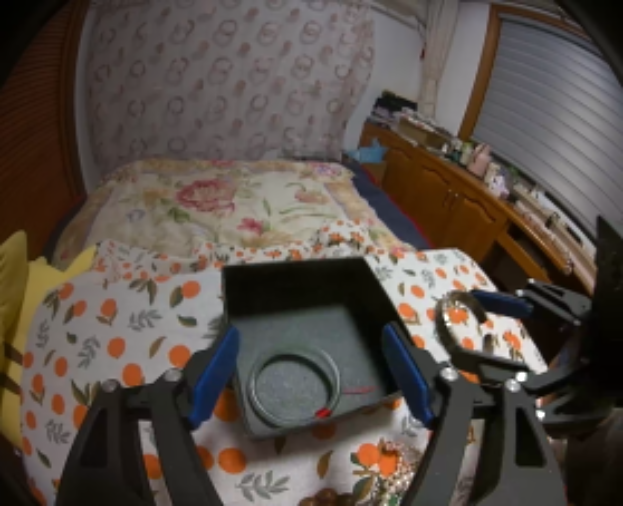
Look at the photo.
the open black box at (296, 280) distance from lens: 0.2 metres
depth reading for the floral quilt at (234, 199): 0.9 metres
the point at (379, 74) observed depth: 1.6 metres
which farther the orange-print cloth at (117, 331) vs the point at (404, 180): the point at (404, 180)
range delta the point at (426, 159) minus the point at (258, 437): 1.3 metres
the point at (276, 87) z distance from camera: 1.5 metres
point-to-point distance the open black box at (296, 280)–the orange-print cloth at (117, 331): 0.2 metres
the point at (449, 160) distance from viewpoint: 1.4 metres
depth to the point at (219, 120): 1.5 metres
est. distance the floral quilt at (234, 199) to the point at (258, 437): 0.9 metres
